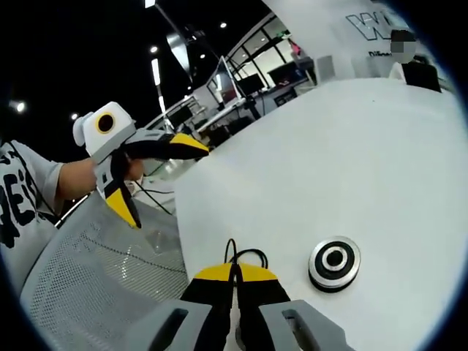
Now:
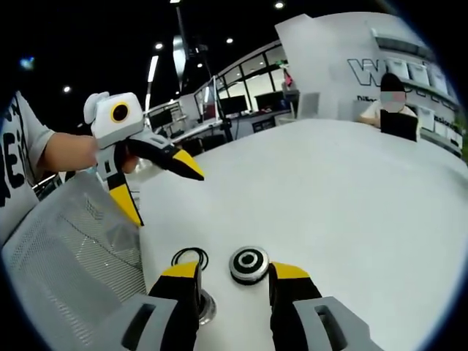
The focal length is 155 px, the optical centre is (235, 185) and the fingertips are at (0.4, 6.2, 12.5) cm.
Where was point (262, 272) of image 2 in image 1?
[353, 275]
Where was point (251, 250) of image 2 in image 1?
[337, 243]
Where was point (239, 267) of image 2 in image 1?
[322, 269]
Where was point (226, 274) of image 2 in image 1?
[302, 279]
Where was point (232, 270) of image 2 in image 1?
[312, 272]
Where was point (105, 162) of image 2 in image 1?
[103, 174]
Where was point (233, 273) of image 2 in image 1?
[313, 276]
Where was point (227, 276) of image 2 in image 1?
[304, 281]
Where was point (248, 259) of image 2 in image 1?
[336, 258]
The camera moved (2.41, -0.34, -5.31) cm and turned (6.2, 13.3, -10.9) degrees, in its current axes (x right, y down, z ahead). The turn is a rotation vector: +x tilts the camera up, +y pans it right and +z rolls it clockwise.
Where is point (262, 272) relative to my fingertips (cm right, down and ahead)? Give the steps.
Same point in image 1: (353, 275)
Lens distortion: too large to triangulate
Depth by eye ~ 13.0 cm
Right of the camera ~ 2.6 cm
Down from the camera ~ 8.3 cm
Offset = (right, down, depth) - fingertips = (2.6, 8.3, 13.0) - (0.4, 6.2, 12.5) = (2.2, 2.1, 0.5) cm
Is that point where the fingertips would close? no
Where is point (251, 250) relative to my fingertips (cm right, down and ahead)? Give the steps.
Same point in image 1: (337, 243)
Lens distortion: too large to triangulate
Depth by eye ~ 15.3 cm
Right of the camera ~ 1.7 cm
Down from the camera ~ 6.8 cm
Offset = (right, down, depth) - fingertips = (1.7, 6.8, 15.3) - (0.4, 6.2, 12.5) = (1.3, 0.6, 2.8) cm
Is that point where the fingertips would close? no
